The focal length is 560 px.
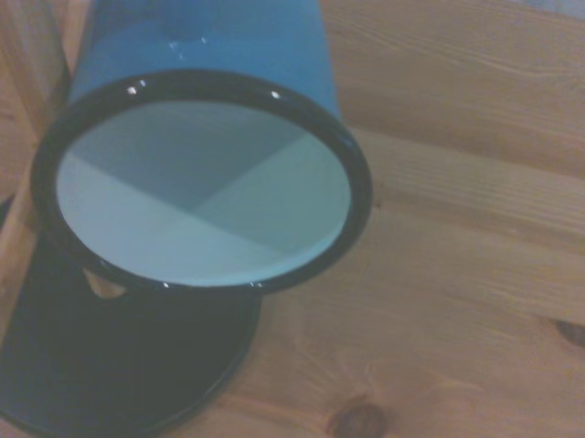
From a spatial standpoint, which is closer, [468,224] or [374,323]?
[374,323]

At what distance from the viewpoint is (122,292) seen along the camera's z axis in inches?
11.43

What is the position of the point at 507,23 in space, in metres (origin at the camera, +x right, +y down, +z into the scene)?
(0.171, -0.158, 0.448)

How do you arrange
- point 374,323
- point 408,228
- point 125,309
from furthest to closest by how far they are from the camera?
point 408,228
point 374,323
point 125,309

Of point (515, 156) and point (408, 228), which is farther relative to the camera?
point (515, 156)

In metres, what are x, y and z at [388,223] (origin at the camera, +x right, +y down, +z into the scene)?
(0.061, 0.001, 0.347)

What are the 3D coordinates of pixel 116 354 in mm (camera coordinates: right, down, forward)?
(-86, 65, 278)

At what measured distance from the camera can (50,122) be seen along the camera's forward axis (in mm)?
165

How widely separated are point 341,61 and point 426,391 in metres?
0.237

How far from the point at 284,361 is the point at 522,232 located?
0.172 metres

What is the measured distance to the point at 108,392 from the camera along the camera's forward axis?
0.270m

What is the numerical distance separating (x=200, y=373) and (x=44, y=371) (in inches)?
2.90

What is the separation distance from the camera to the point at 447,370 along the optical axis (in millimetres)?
306

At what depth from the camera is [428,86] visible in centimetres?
40.7

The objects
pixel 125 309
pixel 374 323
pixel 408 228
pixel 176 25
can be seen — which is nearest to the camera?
pixel 176 25

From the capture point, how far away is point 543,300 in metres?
0.333

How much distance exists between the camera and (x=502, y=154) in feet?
1.258

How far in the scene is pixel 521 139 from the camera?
392 millimetres

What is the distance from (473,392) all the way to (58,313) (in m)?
0.219

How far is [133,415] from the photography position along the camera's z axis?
266 mm

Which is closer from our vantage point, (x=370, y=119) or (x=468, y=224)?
(x=468, y=224)

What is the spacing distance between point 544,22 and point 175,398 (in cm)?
40.0

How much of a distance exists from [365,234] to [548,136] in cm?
16.0
